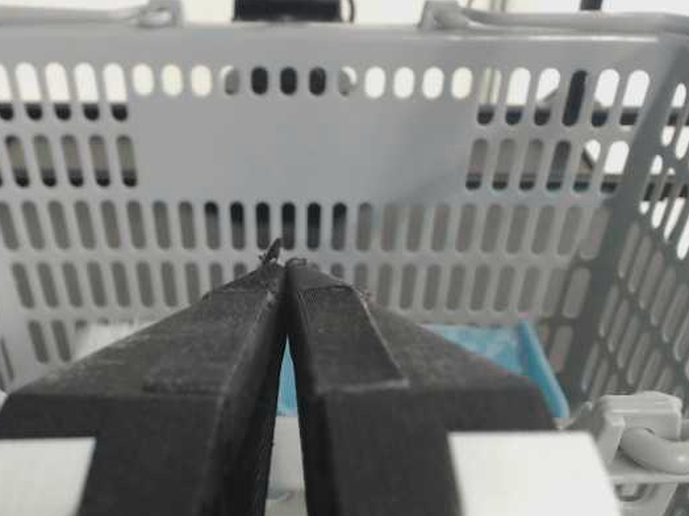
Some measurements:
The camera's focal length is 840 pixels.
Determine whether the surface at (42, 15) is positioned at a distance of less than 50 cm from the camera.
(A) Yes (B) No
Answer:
(A)
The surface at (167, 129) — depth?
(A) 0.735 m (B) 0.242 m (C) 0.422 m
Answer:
(C)
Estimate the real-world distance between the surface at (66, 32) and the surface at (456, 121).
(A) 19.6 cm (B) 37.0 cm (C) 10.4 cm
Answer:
(A)
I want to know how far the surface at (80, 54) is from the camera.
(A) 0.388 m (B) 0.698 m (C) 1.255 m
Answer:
(A)
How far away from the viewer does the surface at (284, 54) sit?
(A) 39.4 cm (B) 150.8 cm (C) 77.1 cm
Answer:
(A)
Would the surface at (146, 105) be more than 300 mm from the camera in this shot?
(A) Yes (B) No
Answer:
(A)
